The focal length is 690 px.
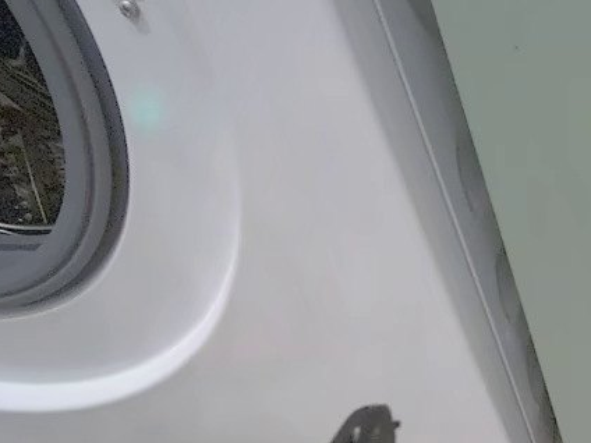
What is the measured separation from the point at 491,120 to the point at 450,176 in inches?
1.91

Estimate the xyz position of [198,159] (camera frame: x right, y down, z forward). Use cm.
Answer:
(-4.8, -3.1, 40.7)

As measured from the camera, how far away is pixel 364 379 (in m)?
0.450

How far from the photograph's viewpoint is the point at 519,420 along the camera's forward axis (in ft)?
1.497

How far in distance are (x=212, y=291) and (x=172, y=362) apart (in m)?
0.071

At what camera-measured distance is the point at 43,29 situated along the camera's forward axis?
390 mm

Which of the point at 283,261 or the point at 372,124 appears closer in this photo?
the point at 372,124

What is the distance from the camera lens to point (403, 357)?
0.428 m

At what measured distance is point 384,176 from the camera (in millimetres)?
353

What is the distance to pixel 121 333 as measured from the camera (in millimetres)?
517

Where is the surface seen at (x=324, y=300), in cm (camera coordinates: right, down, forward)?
(1.6, 4.7, 41.8)

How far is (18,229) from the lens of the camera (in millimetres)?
557

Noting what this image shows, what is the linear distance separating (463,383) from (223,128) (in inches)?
8.17

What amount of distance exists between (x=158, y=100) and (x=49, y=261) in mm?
157

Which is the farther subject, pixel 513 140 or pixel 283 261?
pixel 283 261

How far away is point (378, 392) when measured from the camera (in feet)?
1.492

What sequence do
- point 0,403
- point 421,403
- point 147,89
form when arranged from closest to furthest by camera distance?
point 147,89 < point 421,403 < point 0,403

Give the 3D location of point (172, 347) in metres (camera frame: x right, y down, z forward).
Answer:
(-0.080, 0.087, 0.503)

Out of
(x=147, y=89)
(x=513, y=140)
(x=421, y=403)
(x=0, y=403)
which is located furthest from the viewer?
(x=0, y=403)

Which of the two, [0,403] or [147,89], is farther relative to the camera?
[0,403]

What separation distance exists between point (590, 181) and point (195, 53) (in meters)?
0.200

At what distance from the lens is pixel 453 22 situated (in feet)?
1.002

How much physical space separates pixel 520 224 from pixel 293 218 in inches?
4.79
